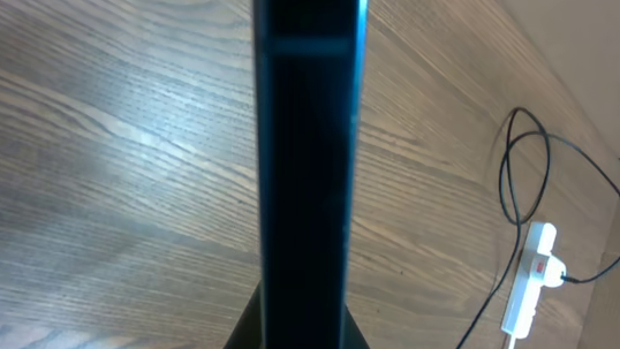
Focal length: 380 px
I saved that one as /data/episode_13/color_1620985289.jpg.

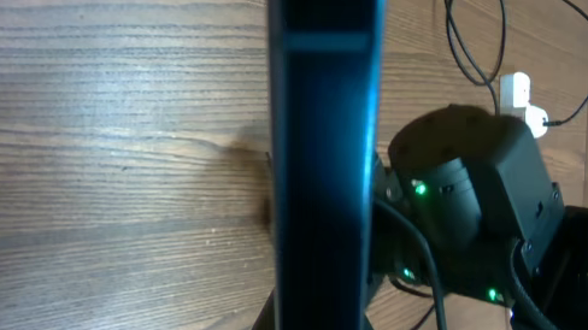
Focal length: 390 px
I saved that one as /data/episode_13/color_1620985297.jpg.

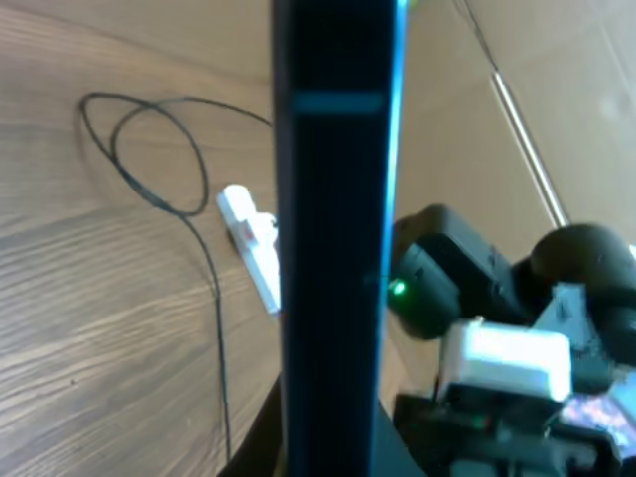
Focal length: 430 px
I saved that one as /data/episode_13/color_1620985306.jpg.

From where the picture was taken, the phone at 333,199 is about 48 millimeters away.
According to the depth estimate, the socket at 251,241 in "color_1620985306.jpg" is 647 millimeters from the camera.
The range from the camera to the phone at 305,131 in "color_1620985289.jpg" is 49 millimeters.
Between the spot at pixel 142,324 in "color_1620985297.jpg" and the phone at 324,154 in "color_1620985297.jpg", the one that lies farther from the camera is the spot at pixel 142,324 in "color_1620985297.jpg".
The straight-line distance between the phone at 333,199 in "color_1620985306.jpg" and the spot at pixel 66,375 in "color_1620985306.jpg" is 434 millimeters.
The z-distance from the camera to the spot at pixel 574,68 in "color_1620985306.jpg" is 792 millimeters.
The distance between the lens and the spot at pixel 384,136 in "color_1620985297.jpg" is 463 millimeters.
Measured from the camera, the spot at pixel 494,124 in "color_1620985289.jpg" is 570 millimeters away.
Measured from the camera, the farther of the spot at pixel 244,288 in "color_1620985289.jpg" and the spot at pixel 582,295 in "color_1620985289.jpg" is the spot at pixel 582,295 in "color_1620985289.jpg".
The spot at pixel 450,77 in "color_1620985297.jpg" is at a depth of 534 millimeters.
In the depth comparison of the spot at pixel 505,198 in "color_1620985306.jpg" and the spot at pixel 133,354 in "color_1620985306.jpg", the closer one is the spot at pixel 133,354 in "color_1620985306.jpg".
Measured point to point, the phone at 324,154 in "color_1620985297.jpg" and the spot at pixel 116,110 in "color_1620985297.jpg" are 285 millimeters apart.
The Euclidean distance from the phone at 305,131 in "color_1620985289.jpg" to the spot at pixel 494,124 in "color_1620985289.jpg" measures 597 millimeters.
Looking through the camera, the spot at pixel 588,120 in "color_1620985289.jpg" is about 772 millimeters away.
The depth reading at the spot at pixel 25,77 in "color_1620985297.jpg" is 267 millimeters.
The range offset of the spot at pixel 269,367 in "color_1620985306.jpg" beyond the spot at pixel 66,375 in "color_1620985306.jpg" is 230 millimeters.
